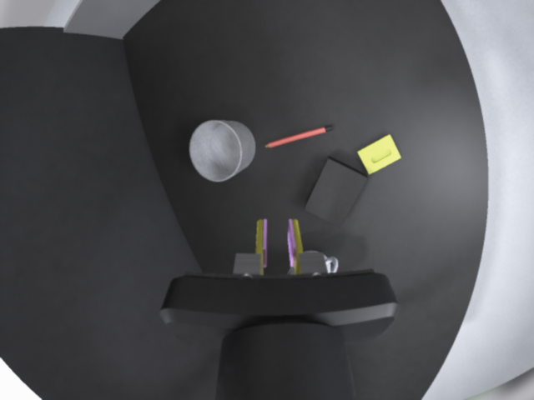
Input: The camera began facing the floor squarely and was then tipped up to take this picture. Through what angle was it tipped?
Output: 28°.
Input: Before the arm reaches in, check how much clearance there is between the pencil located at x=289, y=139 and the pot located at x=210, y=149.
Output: 1.8 centimetres.
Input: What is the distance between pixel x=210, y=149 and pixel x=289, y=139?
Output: 16.7 centimetres.
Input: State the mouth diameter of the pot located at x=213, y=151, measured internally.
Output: 10.4 centimetres.
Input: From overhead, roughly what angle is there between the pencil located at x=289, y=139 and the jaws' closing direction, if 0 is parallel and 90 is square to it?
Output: 18°.
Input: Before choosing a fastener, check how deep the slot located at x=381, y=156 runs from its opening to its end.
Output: 0.6 centimetres.
